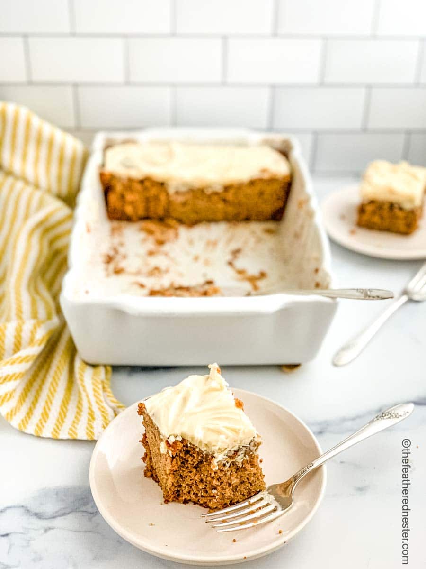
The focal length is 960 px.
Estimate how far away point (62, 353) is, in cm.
85.5
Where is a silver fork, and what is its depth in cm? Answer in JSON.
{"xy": [285, 490], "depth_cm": 70.2}
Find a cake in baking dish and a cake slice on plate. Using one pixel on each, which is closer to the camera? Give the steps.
Cake in baking dish: at (193, 182), depth ≈ 101.0 cm
Cake slice on plate: at (200, 443), depth ≈ 67.9 cm
Comparison: 67.9 < 101.0
Closer: cake slice on plate
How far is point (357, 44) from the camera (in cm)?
107.4
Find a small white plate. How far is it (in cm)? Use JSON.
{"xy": [185, 520], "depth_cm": 69.0}
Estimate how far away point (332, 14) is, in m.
1.05
